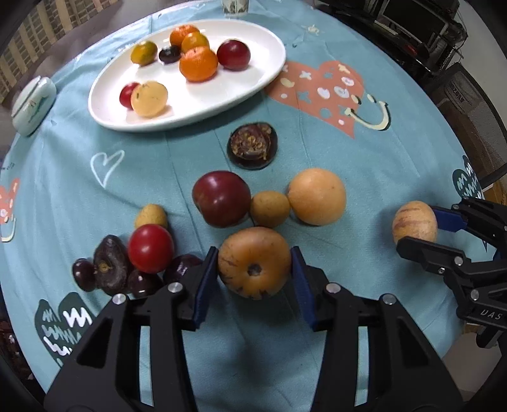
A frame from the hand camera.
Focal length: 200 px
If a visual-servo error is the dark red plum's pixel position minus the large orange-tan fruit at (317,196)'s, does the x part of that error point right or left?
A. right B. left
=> B.
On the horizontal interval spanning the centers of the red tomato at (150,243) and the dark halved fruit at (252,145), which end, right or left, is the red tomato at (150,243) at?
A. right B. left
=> B.
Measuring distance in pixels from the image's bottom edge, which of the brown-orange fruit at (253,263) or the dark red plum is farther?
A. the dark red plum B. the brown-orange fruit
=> A.
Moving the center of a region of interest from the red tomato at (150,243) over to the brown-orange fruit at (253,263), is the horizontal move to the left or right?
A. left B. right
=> B.
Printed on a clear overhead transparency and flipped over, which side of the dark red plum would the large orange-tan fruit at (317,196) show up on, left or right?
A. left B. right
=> A.
